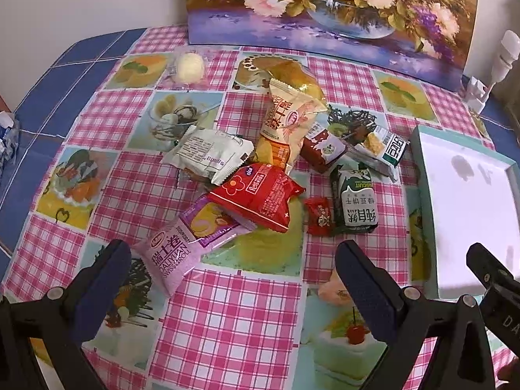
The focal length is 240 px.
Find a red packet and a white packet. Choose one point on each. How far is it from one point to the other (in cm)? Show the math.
Red packet: at (260, 190), depth: about 20.9 cm
White packet: at (207, 153), depth: about 24.4 cm
Gap across the image: about 6.0 cm
Depth gap = 24.4 - 20.9 = 3.5 cm
Distance = sqrt(gap across the image^2 + depth gap^2) = sqrt(6.0^2 + 3.5^2) = 6.9 cm
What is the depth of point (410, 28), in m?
0.296
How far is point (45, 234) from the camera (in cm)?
24.8
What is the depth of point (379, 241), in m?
0.218
